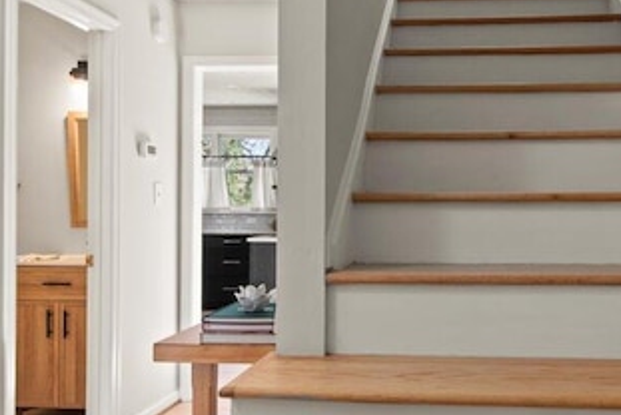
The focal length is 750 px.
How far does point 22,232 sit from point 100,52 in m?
1.58

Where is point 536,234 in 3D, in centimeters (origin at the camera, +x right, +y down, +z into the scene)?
(58, 7, 188)

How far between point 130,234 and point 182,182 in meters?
0.75

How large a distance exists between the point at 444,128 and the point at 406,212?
56 centimetres

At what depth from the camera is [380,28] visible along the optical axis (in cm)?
269

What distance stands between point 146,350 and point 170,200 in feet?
2.99

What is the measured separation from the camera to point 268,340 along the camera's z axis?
91.2 inches

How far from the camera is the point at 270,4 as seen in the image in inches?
183

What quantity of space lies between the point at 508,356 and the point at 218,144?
27.0 ft

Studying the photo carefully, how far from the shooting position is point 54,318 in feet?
14.1

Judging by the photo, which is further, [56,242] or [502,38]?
[56,242]

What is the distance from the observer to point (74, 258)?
14.6 feet

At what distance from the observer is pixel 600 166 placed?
2.08 meters

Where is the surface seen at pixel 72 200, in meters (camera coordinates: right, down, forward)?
(-1.43, -0.04, 4.94)

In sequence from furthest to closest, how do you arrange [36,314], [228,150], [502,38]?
1. [228,150]
2. [36,314]
3. [502,38]

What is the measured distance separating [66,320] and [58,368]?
26cm

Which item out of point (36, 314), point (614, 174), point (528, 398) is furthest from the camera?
point (36, 314)

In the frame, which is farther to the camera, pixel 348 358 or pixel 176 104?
pixel 176 104

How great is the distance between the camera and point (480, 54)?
2.69 metres

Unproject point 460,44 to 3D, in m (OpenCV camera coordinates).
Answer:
(0.59, -0.64, 2.93)

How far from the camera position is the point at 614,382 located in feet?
4.44

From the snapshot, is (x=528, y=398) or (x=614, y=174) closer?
(x=528, y=398)

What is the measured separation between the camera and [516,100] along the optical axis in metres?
2.38
